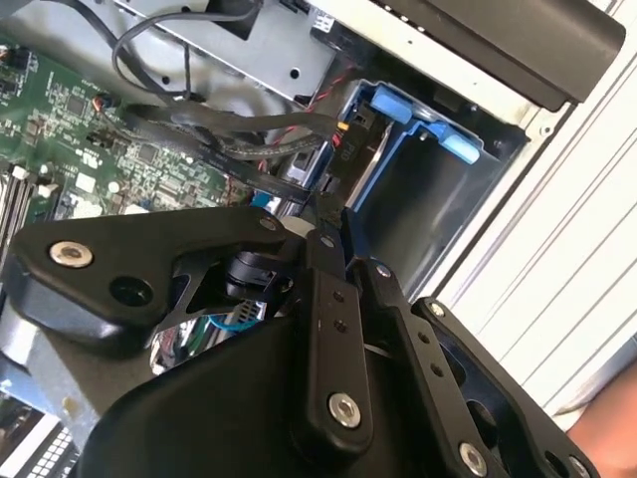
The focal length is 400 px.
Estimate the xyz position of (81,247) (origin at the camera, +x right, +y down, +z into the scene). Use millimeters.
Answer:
(-44, 2, 72)

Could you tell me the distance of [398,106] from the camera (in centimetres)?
15.4

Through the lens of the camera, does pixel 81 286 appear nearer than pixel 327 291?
Yes

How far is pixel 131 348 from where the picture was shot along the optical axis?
0.222 ft

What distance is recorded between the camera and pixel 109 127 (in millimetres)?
291

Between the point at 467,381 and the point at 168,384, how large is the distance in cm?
7.5

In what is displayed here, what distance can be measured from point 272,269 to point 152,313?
1.71 inches

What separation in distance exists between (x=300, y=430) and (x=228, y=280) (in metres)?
0.05

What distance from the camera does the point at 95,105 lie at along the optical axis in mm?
283

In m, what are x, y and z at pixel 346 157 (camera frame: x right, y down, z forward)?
(0.012, -0.034, 0.167)

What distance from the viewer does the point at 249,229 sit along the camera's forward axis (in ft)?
0.34

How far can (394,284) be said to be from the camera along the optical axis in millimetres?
121

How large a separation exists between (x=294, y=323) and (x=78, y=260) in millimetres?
45

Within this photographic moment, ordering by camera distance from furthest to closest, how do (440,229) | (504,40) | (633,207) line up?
(633,207)
(440,229)
(504,40)

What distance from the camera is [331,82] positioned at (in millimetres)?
205

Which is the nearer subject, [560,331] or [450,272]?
[450,272]

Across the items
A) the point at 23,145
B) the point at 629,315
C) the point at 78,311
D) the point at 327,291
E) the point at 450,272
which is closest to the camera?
the point at 78,311

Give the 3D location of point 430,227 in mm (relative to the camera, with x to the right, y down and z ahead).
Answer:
(59, -6, 205)

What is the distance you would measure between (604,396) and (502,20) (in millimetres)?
605

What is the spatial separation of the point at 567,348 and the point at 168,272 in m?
0.43

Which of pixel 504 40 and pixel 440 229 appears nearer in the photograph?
pixel 504 40

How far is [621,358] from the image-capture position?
53.5cm

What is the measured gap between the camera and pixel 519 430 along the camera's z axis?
0.275 feet
